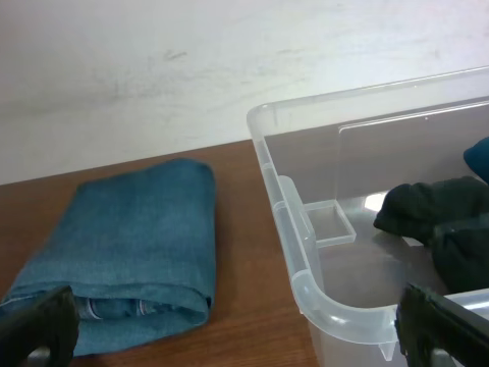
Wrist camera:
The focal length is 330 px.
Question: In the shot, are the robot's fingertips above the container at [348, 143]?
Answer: No.

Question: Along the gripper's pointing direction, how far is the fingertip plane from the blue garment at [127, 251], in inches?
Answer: 7.3 in forward.

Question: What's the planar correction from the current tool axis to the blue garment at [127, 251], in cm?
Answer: It's 10.7 cm left and 12.4 cm down in the gripper's frame.

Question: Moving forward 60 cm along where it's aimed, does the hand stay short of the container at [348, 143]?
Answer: no

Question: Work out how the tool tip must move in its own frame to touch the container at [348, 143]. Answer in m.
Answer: In the gripper's frame, the offset from the fingertips to the container at [348, 143] is 0.123 m right, 0.050 m down and 0.285 m forward.

